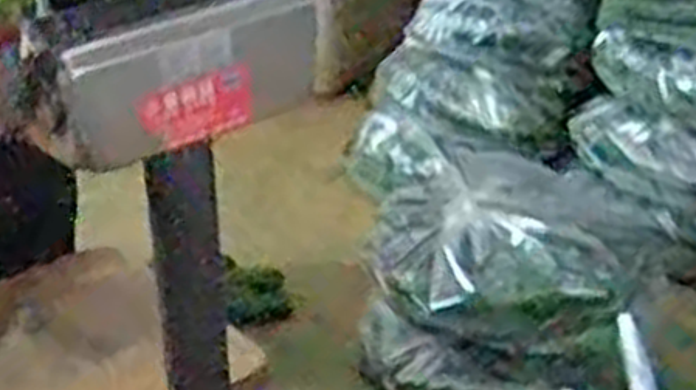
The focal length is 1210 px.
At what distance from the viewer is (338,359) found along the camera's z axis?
5.488 ft

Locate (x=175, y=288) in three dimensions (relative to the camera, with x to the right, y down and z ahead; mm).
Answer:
(-143, 78, 997)

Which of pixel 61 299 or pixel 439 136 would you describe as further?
pixel 439 136

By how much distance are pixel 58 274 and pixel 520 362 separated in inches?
22.29

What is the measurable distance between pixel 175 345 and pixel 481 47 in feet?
3.992

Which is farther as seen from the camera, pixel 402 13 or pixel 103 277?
pixel 402 13

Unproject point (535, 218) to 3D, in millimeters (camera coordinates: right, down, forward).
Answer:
(230, 30, 1531)

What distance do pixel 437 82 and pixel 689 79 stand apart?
0.427 metres

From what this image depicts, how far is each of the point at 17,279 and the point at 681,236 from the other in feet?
3.335

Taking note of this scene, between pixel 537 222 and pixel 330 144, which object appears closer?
pixel 537 222

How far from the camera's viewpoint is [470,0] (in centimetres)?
211.0

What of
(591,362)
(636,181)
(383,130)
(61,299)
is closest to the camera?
(61,299)

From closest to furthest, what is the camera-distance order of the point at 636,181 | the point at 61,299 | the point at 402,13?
the point at 61,299, the point at 636,181, the point at 402,13

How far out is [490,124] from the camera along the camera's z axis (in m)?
2.070

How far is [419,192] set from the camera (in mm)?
1571

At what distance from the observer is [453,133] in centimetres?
210.8

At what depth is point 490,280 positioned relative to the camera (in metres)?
1.496

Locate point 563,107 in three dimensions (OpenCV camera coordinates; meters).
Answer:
(0.348, -0.143, 2.024)

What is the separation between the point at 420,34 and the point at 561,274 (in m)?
0.778

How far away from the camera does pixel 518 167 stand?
5.320 ft

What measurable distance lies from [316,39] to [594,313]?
117.0cm

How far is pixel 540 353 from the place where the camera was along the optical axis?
148.2cm

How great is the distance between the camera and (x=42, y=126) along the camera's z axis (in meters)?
0.829
